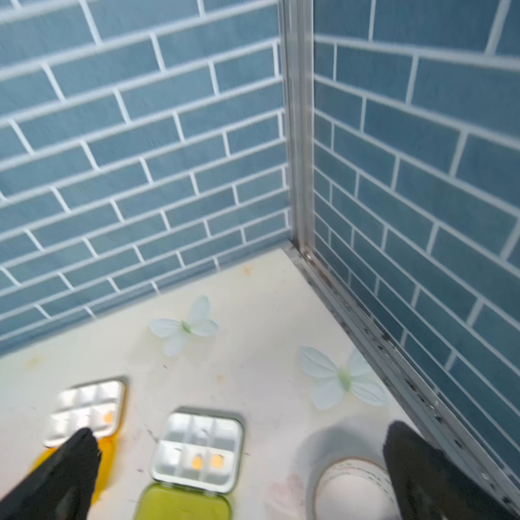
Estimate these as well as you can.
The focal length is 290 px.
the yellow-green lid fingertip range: 29 centimetres.
